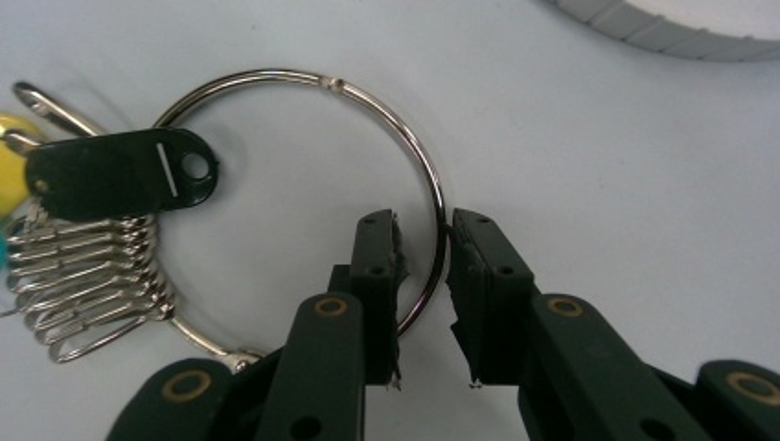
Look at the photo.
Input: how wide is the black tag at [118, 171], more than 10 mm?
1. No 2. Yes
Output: 2. Yes
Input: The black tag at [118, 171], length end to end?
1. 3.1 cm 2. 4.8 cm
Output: 2. 4.8 cm
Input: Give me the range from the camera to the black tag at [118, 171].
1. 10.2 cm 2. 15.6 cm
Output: 1. 10.2 cm
